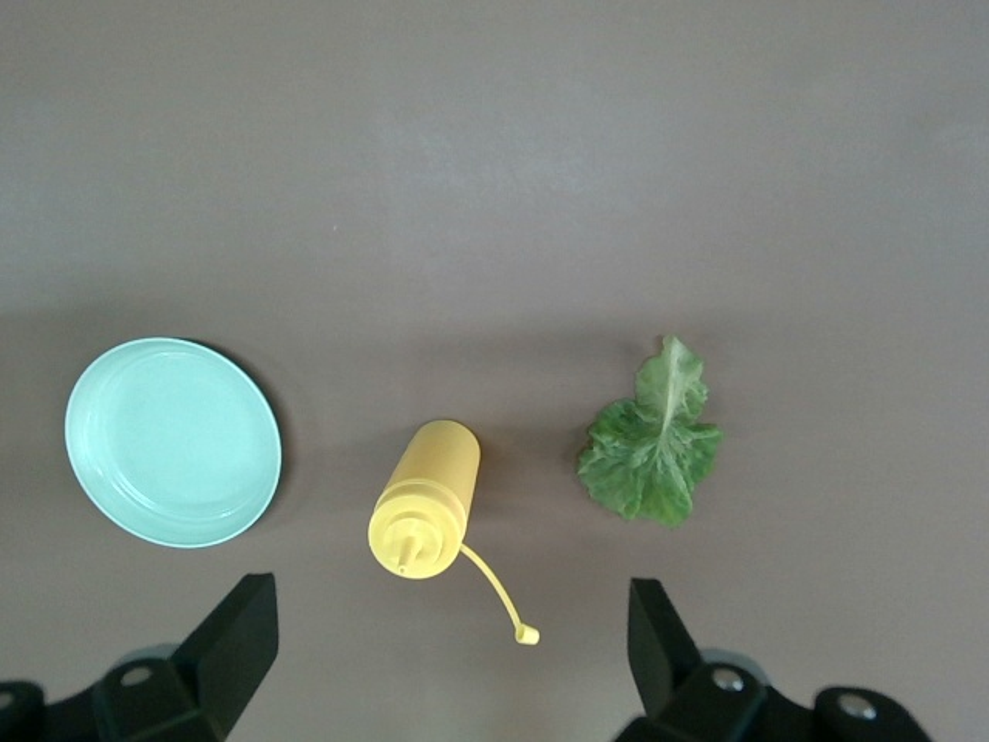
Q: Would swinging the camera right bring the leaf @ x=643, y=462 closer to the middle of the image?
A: Yes.
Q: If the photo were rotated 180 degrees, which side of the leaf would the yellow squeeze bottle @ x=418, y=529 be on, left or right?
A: Right.
